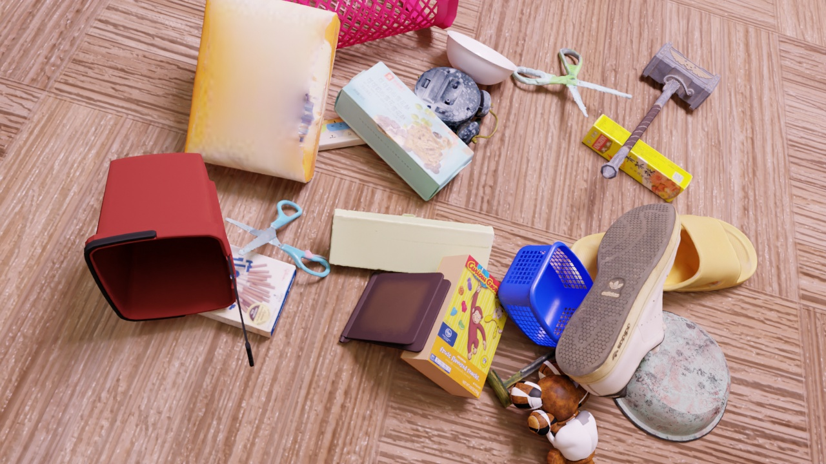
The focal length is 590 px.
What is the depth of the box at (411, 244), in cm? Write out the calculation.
Opposite edges: (330, 237), (491, 250)
True span across the line of sight ~ 19.0 cm
Span in pixels = sqrt((491 - 330)**2 + (250 - 237)**2) = 162 px
Distance = focal length * true span / span in pixels = 590 * 19.0 / 162 = 69.2 cm
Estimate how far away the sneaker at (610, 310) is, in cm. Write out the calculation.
Opposite edges: (667, 203), (589, 392)
True span across the line of sight ~ 22.6 cm
Span in pixels = sqrt((667 - 589)**2 + (392 - 203)**2) = 204 px
Distance = focal length * true span / span in pixels = 590 * 22.6 / 204 = 65.4 cm
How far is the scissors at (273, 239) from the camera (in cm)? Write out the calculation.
Opposite edges: (285, 199), (316, 276)
True span across the line of sight ~ 9.4 cm
Span in pixels = sqrt((316 - 285)**2 + (276 - 199)**2) = 83 px
Distance = focal length * true span / span in pixels = 590 * 9.4 / 83 = 66.8 cm
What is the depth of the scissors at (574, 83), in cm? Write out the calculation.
Opposite edges: (512, 74), (631, 96)
True span across the line of sight ~ 17.3 cm
Span in pixels = sqrt((631 - 512)**2 + (96 - 74)**2) = 121 px
Distance = focal length * true span / span in pixels = 590 * 17.3 / 121 = 84.4 cm
